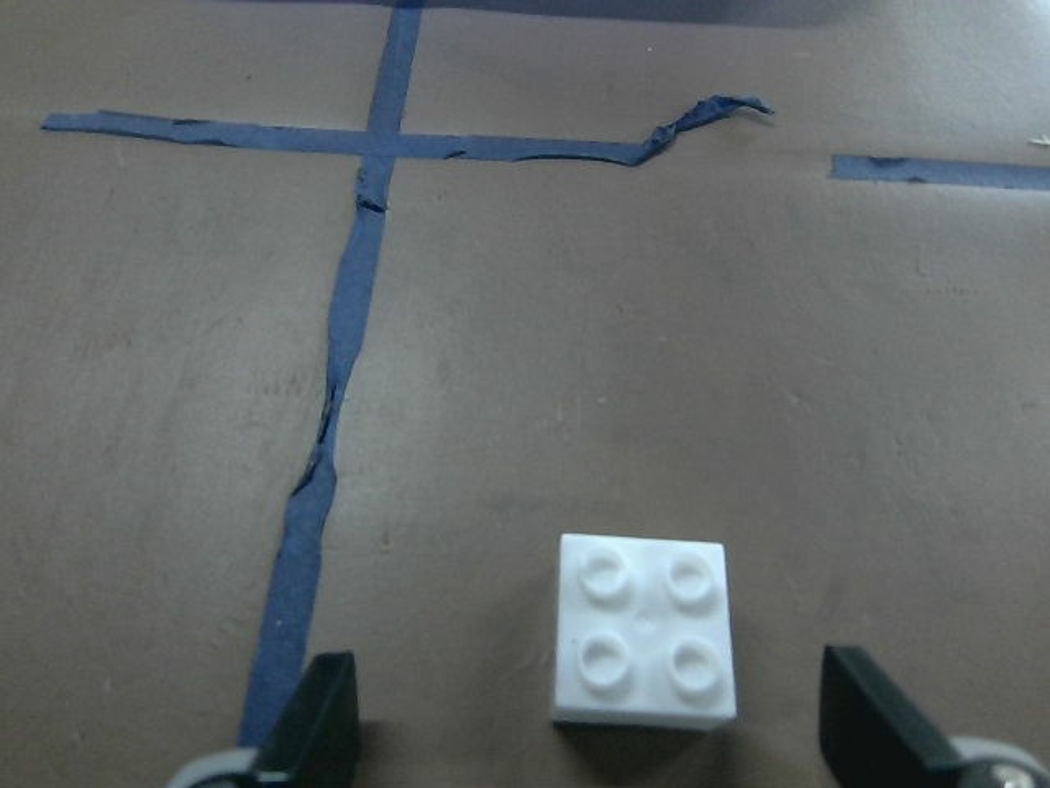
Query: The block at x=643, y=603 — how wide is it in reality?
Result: My estimate is 1.2 in.
